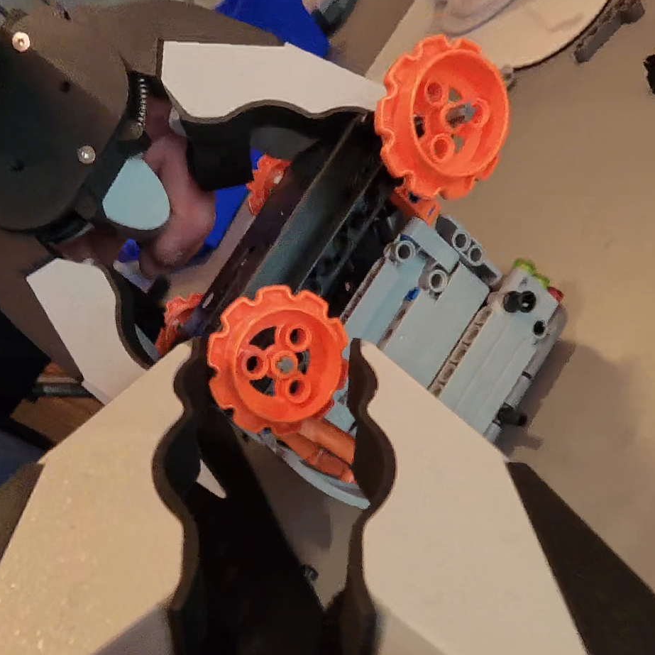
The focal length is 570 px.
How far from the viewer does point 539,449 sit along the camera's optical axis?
8.36 inches

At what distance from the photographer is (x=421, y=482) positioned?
88 mm

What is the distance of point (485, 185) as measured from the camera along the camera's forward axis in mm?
325

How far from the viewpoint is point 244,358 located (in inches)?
5.49

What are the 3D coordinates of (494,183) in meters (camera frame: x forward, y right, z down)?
(0.320, 0.084, -0.071)

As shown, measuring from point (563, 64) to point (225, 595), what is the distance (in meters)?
0.33

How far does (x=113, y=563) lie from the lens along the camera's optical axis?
6.9 cm

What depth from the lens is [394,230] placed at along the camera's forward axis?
0.19 m

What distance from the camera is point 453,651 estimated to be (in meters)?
0.06

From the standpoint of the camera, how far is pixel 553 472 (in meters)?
0.20

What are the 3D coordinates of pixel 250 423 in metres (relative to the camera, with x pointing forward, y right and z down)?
(0.146, -0.021, 0.026)

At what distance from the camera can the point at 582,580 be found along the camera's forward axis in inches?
2.87

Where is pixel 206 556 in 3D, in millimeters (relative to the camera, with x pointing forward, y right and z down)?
(276, -63, 120)
